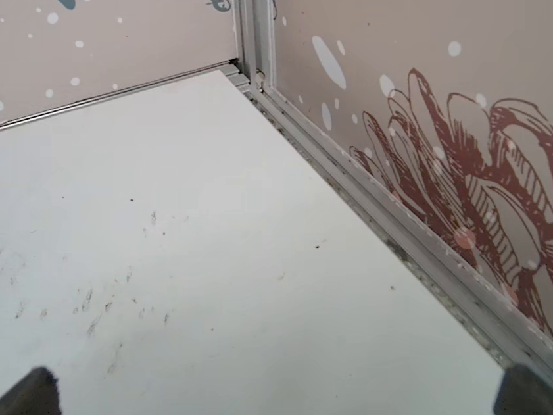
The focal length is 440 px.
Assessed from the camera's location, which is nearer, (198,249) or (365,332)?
(365,332)

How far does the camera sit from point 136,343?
279mm

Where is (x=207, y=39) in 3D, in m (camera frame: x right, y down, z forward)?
(-0.087, -0.199, 0.534)

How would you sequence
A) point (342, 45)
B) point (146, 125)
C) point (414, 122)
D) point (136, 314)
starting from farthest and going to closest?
point (146, 125)
point (342, 45)
point (414, 122)
point (136, 314)

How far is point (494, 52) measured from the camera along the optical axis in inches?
10.47

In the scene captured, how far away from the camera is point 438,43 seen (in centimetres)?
30.2

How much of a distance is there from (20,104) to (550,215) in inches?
19.91

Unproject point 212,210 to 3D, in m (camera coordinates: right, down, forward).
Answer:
(-0.050, 0.000, 0.354)

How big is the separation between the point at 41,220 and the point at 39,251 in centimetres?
3.1

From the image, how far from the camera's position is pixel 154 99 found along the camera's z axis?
0.469 meters

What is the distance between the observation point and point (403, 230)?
392 millimetres

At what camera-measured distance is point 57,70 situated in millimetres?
474

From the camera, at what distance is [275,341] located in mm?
277

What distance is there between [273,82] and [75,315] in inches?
14.23

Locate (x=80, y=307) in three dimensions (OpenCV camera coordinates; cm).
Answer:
(-12.5, 5.7, 29.7)

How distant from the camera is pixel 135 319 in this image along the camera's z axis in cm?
29.0

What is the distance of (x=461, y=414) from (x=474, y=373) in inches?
0.94

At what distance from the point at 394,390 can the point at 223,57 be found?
0.429m

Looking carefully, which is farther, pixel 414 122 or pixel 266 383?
pixel 414 122

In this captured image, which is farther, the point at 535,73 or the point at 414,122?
the point at 414,122

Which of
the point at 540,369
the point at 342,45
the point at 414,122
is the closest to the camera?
the point at 540,369

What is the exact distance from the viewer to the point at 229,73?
546 millimetres

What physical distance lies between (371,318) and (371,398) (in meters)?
0.045
